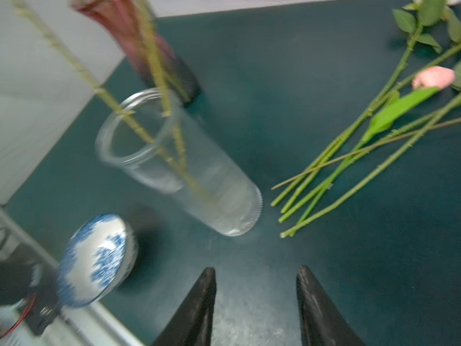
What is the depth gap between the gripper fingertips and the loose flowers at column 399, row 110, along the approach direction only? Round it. Around 0.24 m.
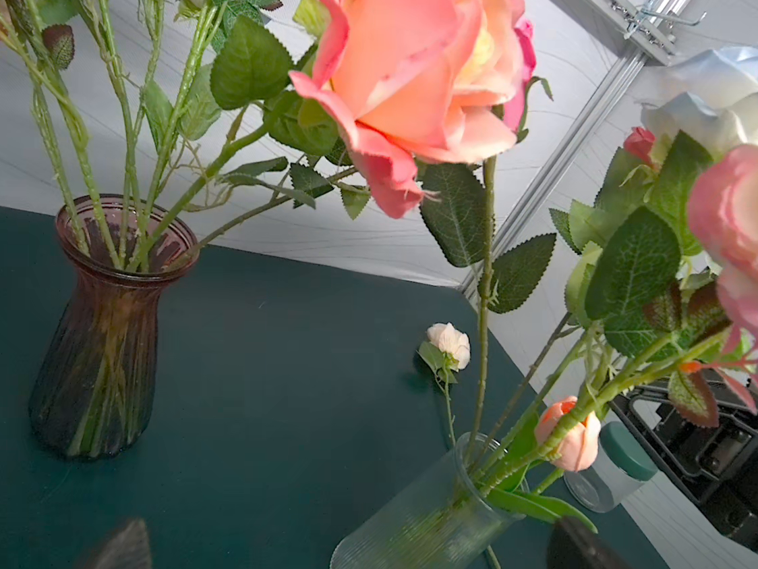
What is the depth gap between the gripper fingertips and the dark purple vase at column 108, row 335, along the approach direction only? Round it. Around 0.25 m.
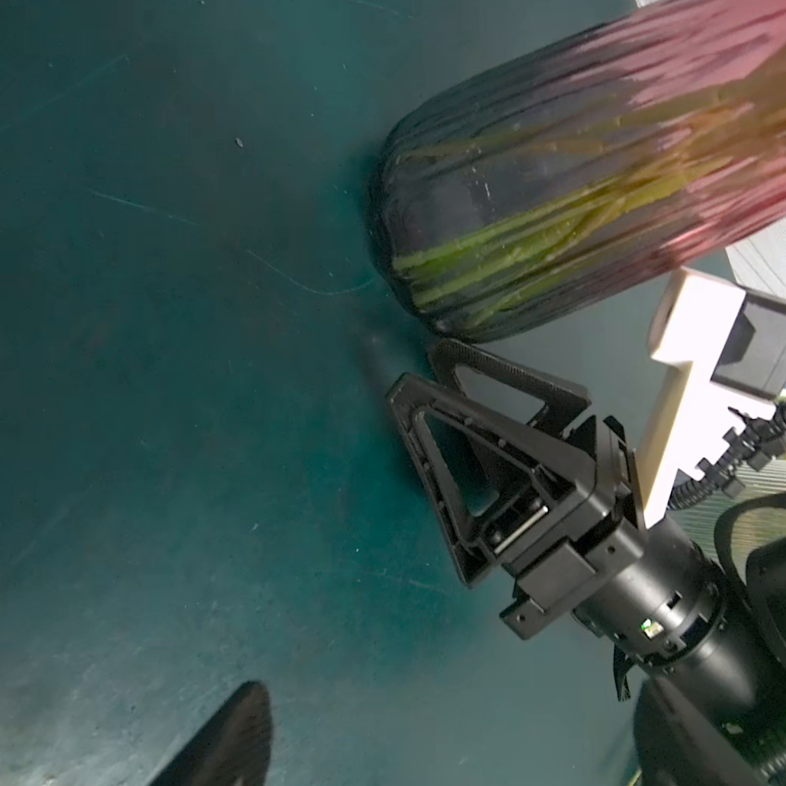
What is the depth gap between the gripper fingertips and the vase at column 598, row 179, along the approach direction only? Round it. Around 0.13 m.
